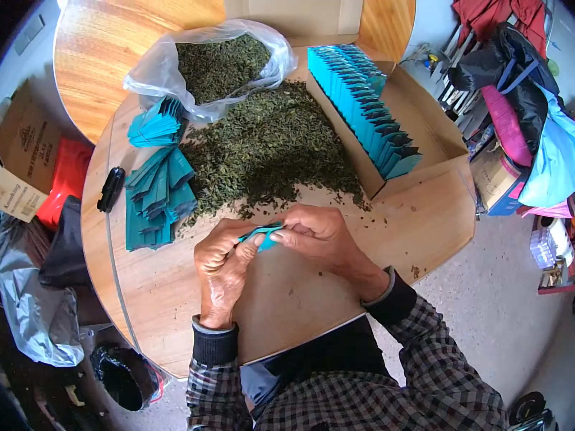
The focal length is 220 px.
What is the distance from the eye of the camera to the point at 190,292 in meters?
0.358

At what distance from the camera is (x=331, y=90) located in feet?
1.213

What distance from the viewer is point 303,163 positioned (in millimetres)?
404

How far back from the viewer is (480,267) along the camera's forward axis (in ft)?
3.478

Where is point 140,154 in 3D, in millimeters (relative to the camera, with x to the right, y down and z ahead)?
(-355, -148, 433)

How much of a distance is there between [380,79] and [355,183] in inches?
8.79

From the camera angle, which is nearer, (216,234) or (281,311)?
(216,234)

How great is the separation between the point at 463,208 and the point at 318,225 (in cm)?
40.3

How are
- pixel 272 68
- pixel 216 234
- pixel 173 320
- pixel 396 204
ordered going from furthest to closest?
pixel 272 68
pixel 396 204
pixel 173 320
pixel 216 234

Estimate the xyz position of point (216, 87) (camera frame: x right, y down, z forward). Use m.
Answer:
(-0.170, -0.299, 0.435)

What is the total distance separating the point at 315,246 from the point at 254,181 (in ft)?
0.618

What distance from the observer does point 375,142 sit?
0.312 meters

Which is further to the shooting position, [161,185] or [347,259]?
[161,185]

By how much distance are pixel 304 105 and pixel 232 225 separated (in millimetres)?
308

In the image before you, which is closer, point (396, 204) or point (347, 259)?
point (347, 259)

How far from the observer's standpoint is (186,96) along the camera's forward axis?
0.391 meters

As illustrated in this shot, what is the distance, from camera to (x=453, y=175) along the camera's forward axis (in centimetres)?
42.5

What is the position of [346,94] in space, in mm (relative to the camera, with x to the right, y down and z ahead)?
(99, -211, 333)

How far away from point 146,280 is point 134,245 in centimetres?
7.5

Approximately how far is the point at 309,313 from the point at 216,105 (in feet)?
1.366

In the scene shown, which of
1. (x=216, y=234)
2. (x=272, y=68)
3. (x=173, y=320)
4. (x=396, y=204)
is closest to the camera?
(x=216, y=234)

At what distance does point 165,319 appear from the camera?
334mm

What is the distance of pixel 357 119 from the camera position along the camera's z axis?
33.4cm
